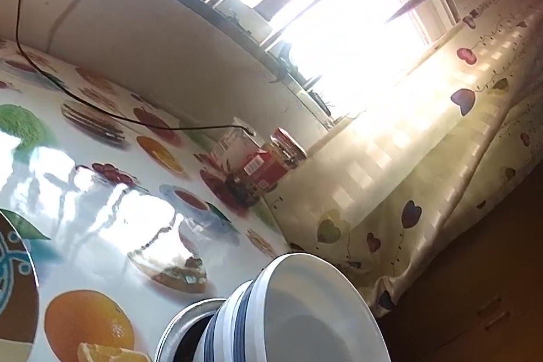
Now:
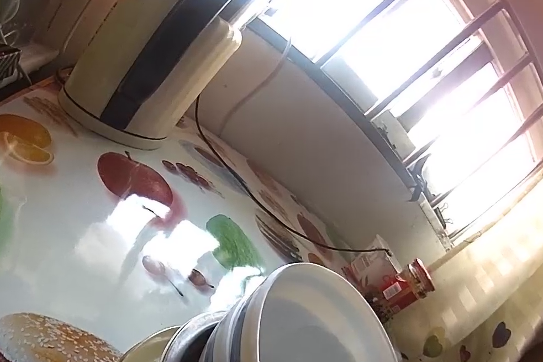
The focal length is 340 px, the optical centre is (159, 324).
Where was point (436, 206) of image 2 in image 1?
[310, 88]
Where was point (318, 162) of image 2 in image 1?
[157, 56]
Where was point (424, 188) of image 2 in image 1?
[291, 70]
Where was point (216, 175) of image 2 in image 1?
[23, 78]
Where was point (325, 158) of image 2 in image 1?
[164, 51]
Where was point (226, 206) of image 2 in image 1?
[20, 98]
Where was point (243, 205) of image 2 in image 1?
[48, 97]
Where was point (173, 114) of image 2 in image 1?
out of view
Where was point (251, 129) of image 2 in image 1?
[78, 38]
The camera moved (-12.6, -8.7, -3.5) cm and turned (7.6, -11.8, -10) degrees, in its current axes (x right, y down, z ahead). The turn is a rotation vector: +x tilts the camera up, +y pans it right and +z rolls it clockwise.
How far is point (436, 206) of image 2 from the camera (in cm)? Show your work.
In image 1: (310, 88)
Lens distortion: too large to triangulate
Estimated depth ≈ 55.2 cm
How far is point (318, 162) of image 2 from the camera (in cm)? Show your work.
In image 1: (157, 56)
Lens distortion: too large to triangulate
Estimated depth ≈ 53.8 cm
